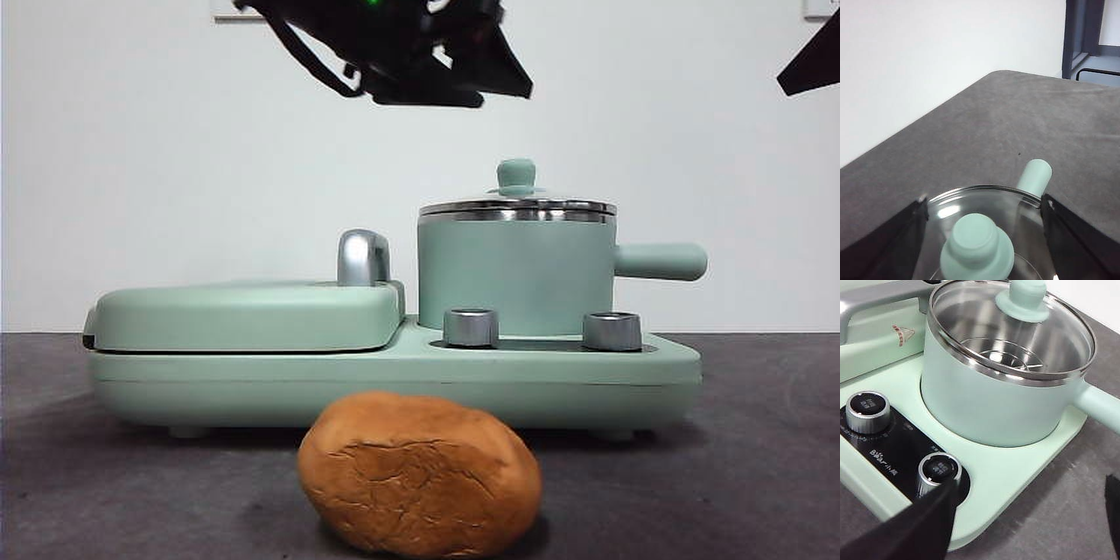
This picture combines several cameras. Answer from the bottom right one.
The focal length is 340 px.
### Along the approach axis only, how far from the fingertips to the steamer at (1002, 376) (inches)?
approx. 6.0 in

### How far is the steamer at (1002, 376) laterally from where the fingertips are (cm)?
left: 2.2 cm

